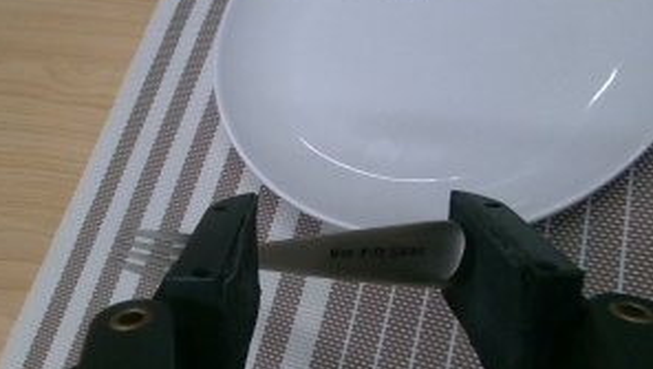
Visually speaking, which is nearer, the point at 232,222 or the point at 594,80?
the point at 232,222

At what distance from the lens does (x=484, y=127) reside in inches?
7.93

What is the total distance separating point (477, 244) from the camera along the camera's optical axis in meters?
0.09

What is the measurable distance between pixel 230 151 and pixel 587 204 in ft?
0.51

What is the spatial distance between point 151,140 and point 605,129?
0.681 feet

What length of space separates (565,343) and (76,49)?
1.011ft

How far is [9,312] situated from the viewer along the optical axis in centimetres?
23.2

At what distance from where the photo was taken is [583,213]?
0.18 metres

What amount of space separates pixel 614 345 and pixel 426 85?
0.549ft

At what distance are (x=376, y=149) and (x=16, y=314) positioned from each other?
0.19 metres

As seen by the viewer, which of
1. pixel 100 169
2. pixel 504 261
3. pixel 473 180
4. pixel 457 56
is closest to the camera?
pixel 504 261

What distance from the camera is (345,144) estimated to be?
0.21 m

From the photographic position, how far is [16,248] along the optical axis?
246 millimetres

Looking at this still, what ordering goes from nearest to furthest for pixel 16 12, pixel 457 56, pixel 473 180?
pixel 473 180, pixel 457 56, pixel 16 12

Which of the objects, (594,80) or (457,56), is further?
(457,56)

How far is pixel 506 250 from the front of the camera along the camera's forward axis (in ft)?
0.26

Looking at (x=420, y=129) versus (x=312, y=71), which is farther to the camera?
(x=312, y=71)

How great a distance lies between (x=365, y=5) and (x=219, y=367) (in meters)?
0.21

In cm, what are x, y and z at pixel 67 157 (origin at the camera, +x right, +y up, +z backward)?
(-14.3, 1.5, -26.0)

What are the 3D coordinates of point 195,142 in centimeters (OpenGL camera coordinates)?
(-6.6, 2.1, -24.1)

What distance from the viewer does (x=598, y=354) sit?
0.06m

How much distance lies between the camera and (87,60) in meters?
0.28

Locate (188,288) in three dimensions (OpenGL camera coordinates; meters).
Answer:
(-0.021, -0.016, -0.072)
